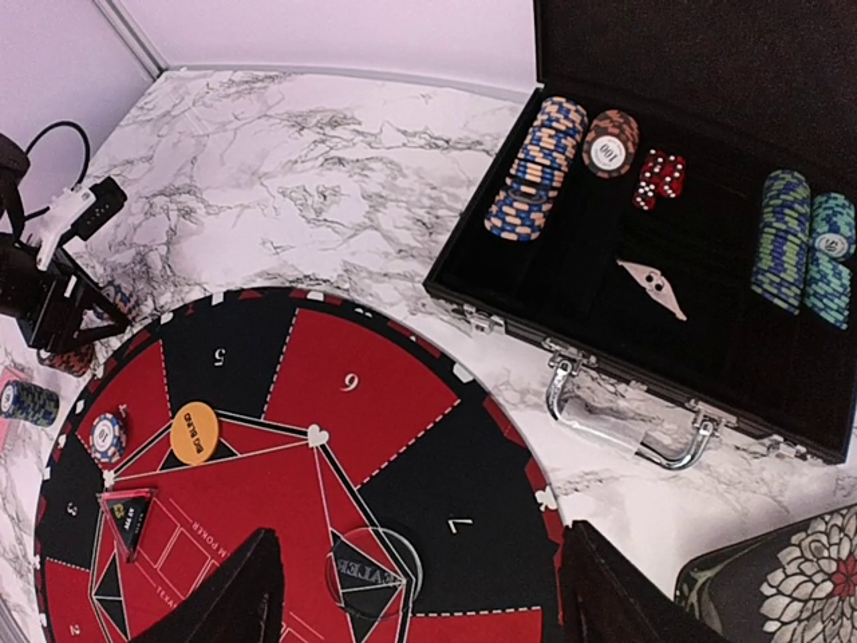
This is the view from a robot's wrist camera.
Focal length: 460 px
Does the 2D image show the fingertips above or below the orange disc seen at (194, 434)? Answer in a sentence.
The fingertips appear below the orange disc seen at (194, 434) in the 2D image.
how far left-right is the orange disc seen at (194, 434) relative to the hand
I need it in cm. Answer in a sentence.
The lateral move that lines the hand up with the orange disc seen at (194, 434) is 16.9 centimeters left.
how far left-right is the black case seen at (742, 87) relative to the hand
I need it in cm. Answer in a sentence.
The lateral move that lines the hand up with the black case seen at (742, 87) is 23.1 centimeters right.
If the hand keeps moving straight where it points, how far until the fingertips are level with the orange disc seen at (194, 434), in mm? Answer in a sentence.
Along the tool axis, the orange disc seen at (194, 434) sits beyond the tool tip by 186 millimeters.
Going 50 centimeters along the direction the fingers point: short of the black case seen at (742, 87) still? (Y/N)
N.
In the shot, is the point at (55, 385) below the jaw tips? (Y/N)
N.
